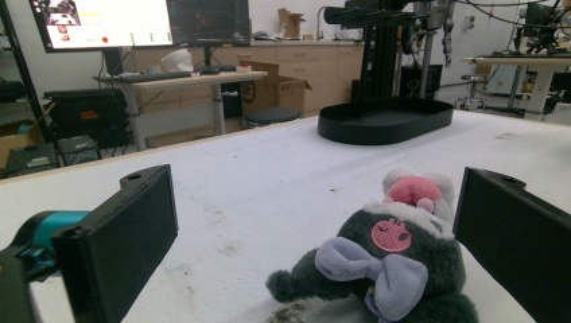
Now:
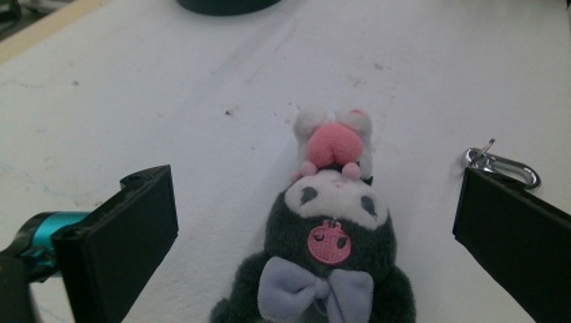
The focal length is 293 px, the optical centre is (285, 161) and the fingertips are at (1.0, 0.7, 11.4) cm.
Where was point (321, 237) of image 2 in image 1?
[385, 229]
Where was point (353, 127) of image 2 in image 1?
[434, 181]
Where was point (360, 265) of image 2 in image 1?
[416, 256]
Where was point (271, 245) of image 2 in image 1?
[340, 234]
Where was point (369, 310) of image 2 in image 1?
[419, 292]
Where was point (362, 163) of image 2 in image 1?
[439, 210]
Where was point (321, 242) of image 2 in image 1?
[384, 233]
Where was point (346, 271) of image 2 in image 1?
[402, 256]
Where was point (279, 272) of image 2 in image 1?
[341, 243]
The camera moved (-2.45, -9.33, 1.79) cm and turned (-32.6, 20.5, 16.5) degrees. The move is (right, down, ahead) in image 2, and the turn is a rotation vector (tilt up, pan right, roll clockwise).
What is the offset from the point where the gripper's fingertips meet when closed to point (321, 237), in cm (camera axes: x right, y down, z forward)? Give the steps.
In image 1: (385, 229)
Lens distortion: small
Corrected for the turn = (385, 229) rotated by (32.6, -20.5, -16.5) degrees = (268, 42)
Parallax in y = 42 − 237 = -195 px
Pixels from centre = 42 − 161 = -119 px
Depth = (focal length × move down − pixels from centre × move ahead) ÷ parallax = (293 × (-9.33) − (-119) × 1.79) ÷ (-195) = (-2733.69 − (-213.01)) ÷ (-195) = -2520.68 ÷ (-195) = 12.9 cm
Right of the camera = (x − centre x) × depth ÷ focal length = (321 − 285) × 12.9 ÷ 293 = 1.6 cm
Down from the camera = (y − centre y) × depth ÷ focal length = (237 − 161) × 12.9 ÷ 293 = 3.3 cm
From the fingertips = (right, down, depth) − fingertips = (1.6, 3.3, 12.9) − (1.0, 0.7, 11.4) = (0.6, 2.6, 1.5) cm
Between the fingers? no
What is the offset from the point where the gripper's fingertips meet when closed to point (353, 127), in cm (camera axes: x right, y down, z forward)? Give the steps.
In image 1: (434, 181)
Lens distortion: small
Corrected for the turn = (434, 181) rotated by (32.6, -20.5, -16.5) degrees = (305, -24)
Parallax in y = -24 − 127 = -151 px
Pixels from centre = -24 − 161 = -185 px
Depth = (focal length × move down − pixels from centre × move ahead) ÷ parallax = (293 × (-9.33) − (-185) × 1.79) ÷ (-151) = (-2733.69 − (-331.15)) ÷ (-151) = -2402.54 ÷ (-151) = 15.9 cm
Right of the camera = (x − centre x) × depth ÷ focal length = (353 − 285) × 15.9 ÷ 293 = 3.7 cm
Down from the camera = (y − centre y) × depth ÷ focal length = (127 − 161) × 15.9 ÷ 293 = -1.8 cm
From the fingertips = (right, down, depth) − fingertips = (3.7, -1.8, 15.9) − (1.0, 0.7, 11.4) = (2.7, -2.5, 4.5) cm
Between the fingers? no
